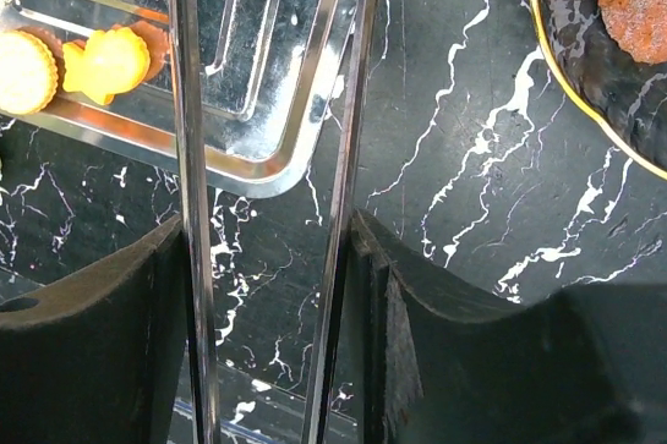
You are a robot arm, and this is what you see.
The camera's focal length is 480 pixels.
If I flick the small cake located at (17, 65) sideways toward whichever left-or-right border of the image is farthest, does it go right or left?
Right

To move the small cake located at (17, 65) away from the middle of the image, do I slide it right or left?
Left

